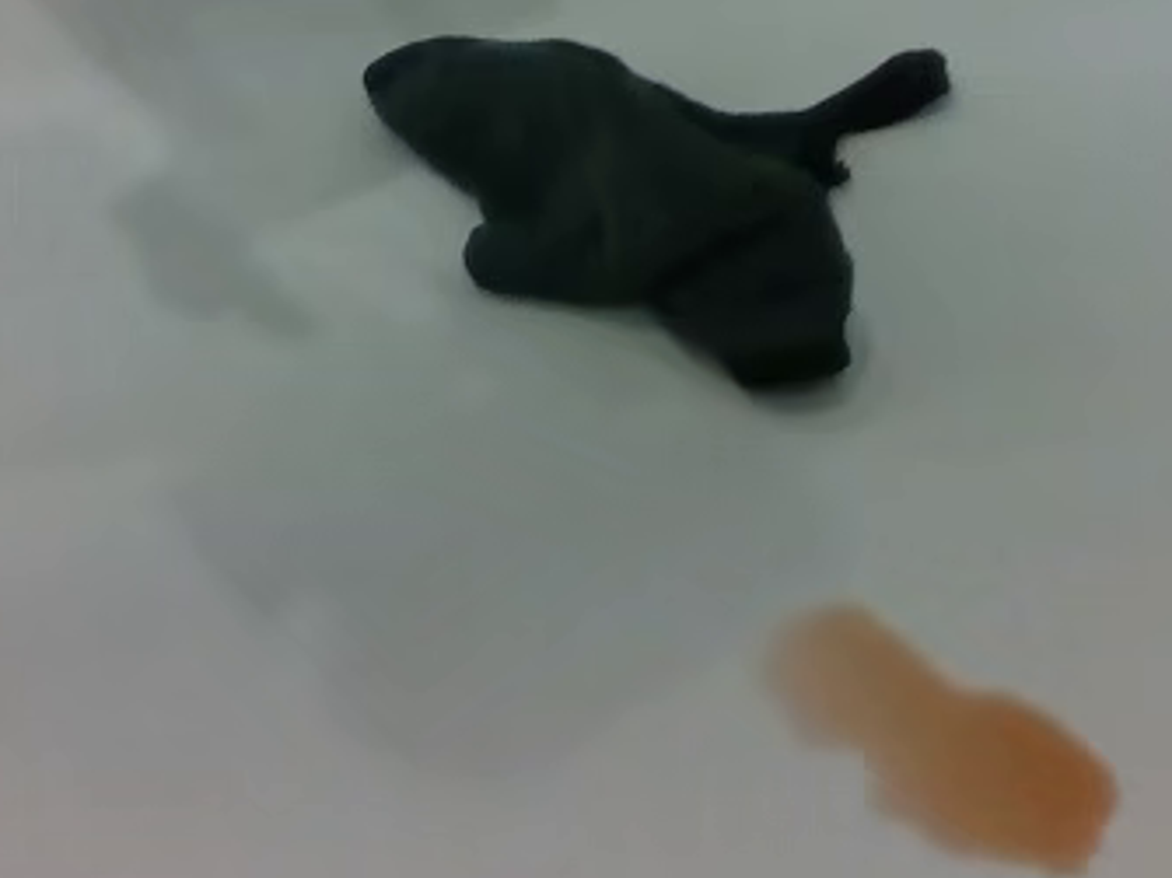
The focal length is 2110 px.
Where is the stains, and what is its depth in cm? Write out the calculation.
Location: (946, 739)
Edges: (771, 654), (1101, 838)
Apparent size = √((1101 − 771)² + (838 − 654)²) = 378 px
Real size ≈ 6.6 cm
Distance from the camera = focal length × real size / apparent size = 2110 × 6.6 / 378 = 36.8 cm
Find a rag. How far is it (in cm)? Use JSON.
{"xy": [620, 204], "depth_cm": 45.0}
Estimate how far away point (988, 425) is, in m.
0.44
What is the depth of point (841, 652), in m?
0.39
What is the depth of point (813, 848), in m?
0.35
